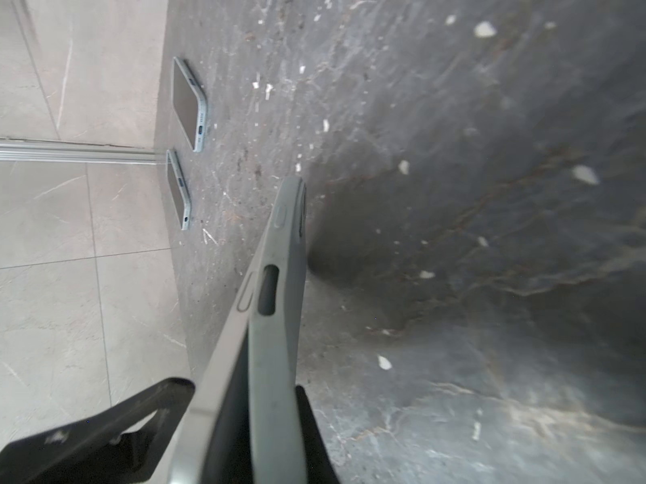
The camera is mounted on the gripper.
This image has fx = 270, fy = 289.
what is distance between point (562, 25) and point (550, 311)
In centimetres, please. No need to be exact. Return JSON.
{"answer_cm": 8}
If I'm looking through this camera, how far away is point (236, 109), in centimetres? No need to be exact. Return JSON.
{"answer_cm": 27}
distance camera point (487, 255)
In centimetres, please. No need to be exact. Return JSON.
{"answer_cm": 11}
